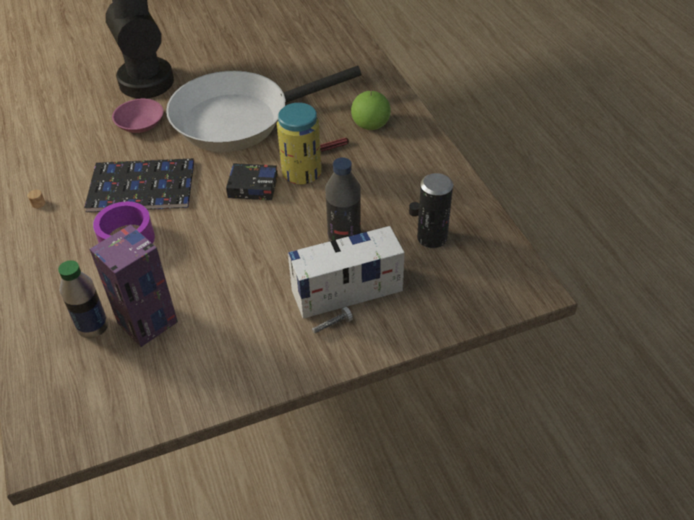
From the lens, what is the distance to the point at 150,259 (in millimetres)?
1139

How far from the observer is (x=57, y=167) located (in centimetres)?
153.0

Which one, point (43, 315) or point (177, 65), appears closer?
point (43, 315)

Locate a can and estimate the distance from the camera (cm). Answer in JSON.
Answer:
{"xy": [434, 210], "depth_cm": 129.3}

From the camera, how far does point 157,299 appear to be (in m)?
1.197

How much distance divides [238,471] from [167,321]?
2.540 feet

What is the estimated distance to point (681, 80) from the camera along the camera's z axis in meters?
2.959

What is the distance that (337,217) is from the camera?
1309 millimetres

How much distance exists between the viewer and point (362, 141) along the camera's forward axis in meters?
1.570

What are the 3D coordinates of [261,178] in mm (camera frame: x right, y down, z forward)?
(-160, -153, 1458)

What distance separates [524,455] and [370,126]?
90.9cm

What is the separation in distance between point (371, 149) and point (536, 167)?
1.238m

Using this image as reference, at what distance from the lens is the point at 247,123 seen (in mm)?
1608

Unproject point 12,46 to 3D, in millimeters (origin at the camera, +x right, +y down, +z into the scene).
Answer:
(-783, -501, 1831)

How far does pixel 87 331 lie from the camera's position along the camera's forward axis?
1.231 metres

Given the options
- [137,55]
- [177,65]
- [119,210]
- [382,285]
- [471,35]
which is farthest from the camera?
[471,35]

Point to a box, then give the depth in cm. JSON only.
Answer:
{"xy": [346, 271], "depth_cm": 121.7}

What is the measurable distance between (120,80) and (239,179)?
0.425 m

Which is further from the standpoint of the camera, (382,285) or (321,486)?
(321,486)
